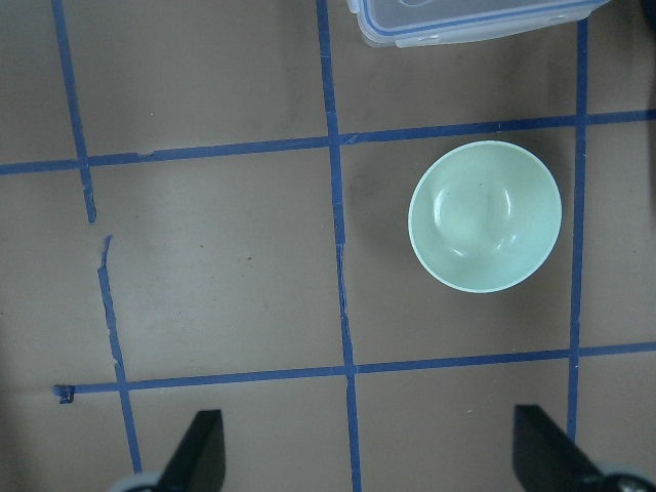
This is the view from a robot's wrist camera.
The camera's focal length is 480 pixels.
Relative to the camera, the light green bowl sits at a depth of 47 centimeters.
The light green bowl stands 5 centimeters high.
